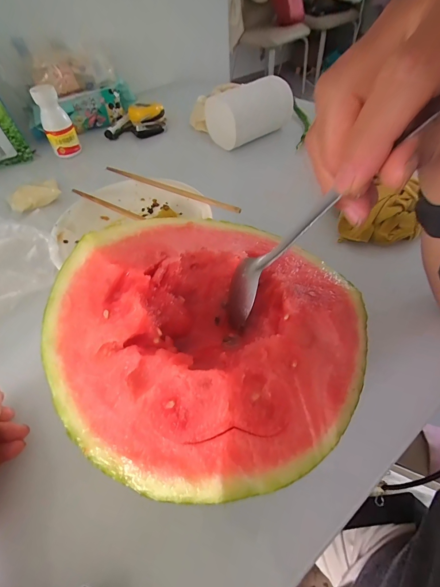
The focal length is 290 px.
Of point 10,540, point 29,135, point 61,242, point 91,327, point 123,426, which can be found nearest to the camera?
point 123,426

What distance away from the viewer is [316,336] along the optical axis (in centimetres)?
18.9

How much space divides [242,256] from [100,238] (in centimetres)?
10.4

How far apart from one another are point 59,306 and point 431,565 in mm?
340

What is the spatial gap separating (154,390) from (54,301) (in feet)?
0.308

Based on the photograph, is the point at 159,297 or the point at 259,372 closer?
the point at 259,372

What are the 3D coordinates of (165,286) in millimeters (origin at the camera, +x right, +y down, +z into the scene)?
(-37, -5, 202)

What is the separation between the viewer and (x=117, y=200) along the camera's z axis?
0.447 m

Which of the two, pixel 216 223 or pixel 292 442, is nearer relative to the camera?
pixel 292 442

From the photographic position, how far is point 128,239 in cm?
21.3

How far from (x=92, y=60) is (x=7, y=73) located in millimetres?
160

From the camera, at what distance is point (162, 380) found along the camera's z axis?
16.3cm

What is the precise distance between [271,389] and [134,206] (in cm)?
37.5

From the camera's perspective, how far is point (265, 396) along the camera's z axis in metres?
0.161

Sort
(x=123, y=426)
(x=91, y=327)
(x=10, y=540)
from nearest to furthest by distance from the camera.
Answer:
(x=123, y=426)
(x=91, y=327)
(x=10, y=540)

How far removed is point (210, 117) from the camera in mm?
536

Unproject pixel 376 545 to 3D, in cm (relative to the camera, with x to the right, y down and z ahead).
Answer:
(19.6, 31.5, 36.5)

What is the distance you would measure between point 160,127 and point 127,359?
1.935 ft

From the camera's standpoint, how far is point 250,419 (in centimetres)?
15.2

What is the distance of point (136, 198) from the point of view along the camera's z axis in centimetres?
44.8

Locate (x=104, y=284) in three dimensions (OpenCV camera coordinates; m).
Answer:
(-0.075, -0.006, 0.190)

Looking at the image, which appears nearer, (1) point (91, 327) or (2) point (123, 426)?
(2) point (123, 426)

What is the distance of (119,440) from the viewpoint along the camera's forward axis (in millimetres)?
156
